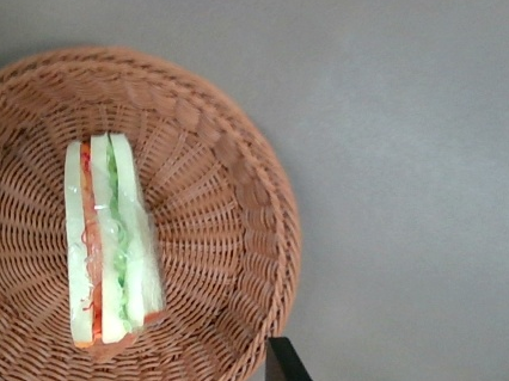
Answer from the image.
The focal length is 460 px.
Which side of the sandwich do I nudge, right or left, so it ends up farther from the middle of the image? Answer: right
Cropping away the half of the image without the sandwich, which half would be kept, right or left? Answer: left
